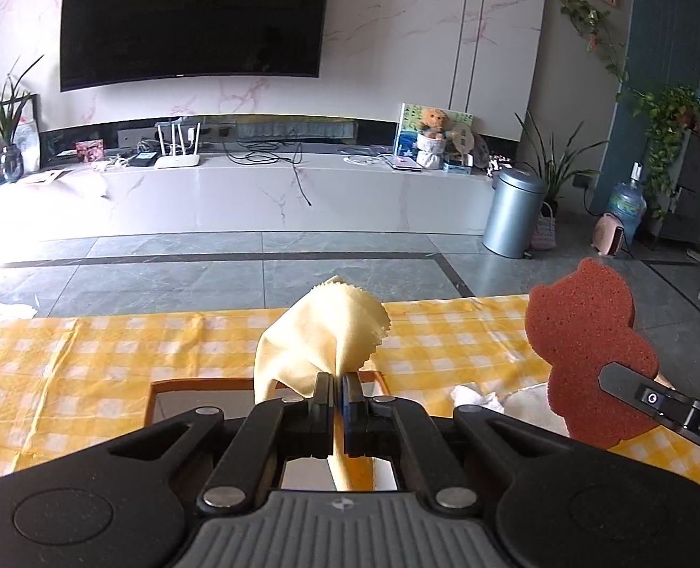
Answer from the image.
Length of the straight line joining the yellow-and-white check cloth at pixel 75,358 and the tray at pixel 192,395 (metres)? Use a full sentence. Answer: The estimated distance from the tray at pixel 192,395 to the yellow-and-white check cloth at pixel 75,358 is 0.26 meters.
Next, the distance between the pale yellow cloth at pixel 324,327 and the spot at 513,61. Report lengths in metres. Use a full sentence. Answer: The straight-line distance between the pale yellow cloth at pixel 324,327 and the spot at 513,61 is 2.16 meters.
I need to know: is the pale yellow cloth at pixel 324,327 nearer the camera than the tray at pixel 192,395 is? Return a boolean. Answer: true
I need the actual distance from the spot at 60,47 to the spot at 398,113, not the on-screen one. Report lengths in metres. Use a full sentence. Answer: A straight line from the spot at 60,47 to the spot at 398,113 would be 1.65 meters long.
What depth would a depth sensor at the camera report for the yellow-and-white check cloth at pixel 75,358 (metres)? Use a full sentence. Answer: The yellow-and-white check cloth at pixel 75,358 is at a depth of 0.44 meters.
